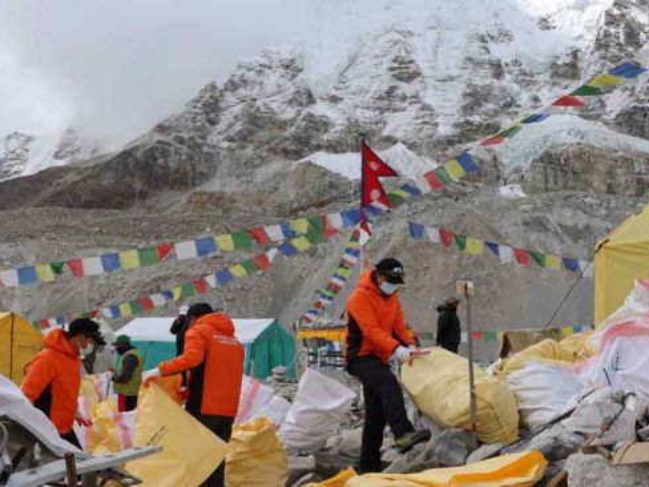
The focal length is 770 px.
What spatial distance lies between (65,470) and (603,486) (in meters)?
2.22

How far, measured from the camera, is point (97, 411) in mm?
7591

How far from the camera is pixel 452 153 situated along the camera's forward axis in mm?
57980

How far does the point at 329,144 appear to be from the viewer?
6141 centimetres

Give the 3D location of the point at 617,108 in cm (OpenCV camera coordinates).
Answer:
(2434, -1120, 6328)

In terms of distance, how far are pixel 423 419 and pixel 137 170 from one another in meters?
53.8

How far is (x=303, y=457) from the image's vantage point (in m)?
6.41

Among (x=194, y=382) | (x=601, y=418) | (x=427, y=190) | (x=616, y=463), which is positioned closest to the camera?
(x=616, y=463)

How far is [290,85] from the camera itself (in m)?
73.2

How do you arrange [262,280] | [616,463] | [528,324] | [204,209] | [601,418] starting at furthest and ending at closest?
[204,209]
[262,280]
[528,324]
[601,418]
[616,463]

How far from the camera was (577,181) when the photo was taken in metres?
50.7

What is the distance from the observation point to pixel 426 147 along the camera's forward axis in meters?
62.3

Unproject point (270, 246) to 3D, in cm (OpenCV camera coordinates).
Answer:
(-223, 14, 3188)

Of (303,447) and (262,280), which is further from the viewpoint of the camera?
(262,280)

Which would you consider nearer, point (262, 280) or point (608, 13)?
point (262, 280)

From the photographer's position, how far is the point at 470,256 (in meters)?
27.8

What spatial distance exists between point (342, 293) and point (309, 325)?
9.80m

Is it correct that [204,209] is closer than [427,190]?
No

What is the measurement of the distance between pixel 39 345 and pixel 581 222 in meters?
25.1

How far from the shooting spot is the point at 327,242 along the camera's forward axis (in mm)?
32752

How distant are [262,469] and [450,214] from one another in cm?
2755

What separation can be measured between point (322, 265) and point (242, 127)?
35.8 metres

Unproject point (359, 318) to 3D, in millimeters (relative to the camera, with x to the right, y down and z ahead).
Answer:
(249, 530, 5403)
